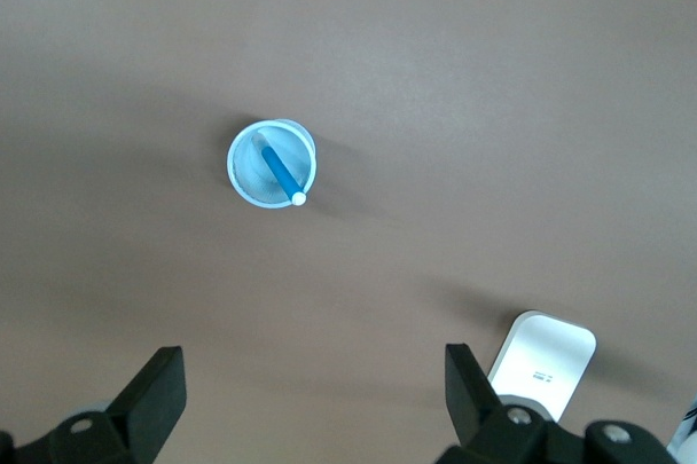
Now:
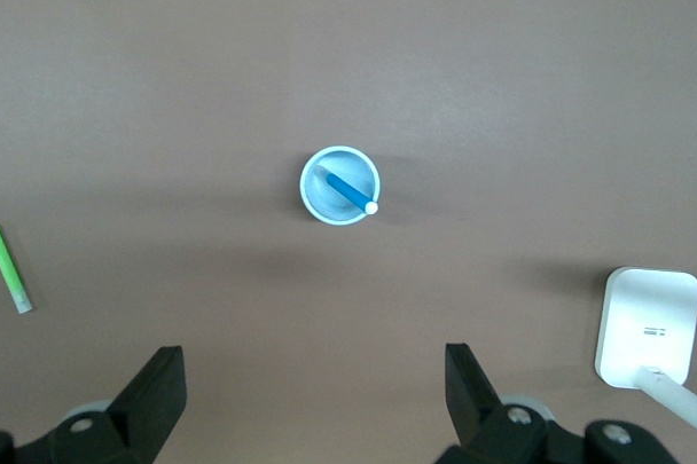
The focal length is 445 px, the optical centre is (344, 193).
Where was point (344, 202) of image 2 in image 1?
[273, 182]
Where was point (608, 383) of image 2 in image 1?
hidden
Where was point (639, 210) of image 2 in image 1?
[564, 260]
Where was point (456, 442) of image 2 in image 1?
on the gripper
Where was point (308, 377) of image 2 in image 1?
[195, 347]
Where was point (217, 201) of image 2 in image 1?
[136, 141]
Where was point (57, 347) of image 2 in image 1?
out of view
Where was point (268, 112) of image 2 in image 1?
[216, 59]
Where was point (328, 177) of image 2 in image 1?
[264, 149]
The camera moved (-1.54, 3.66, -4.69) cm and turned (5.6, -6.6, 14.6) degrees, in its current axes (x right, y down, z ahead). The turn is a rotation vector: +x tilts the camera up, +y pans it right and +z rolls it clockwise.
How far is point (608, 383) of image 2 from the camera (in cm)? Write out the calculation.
In image 1: hidden, so can't triangulate
Depth by eye ≈ 60.7 cm
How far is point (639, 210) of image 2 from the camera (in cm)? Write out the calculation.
In image 1: (564, 260)
Lens distortion: small
With the camera's turn undone = (564, 260) rotated by (-5.6, 6.6, -14.6) degrees = (652, 241)
Parallax in y = 241 - 210 = 31 px
Pixels from centre = 241 - 193 = 48 px
Depth = (focal length · move down - pixels from centre · move ahead) / parallax = (445 · 3.66 - 48 · (-4.69)) / 31 = (1628.7 - (-225.12)) / 31 = 1853.82 / 31 = 59.8 cm
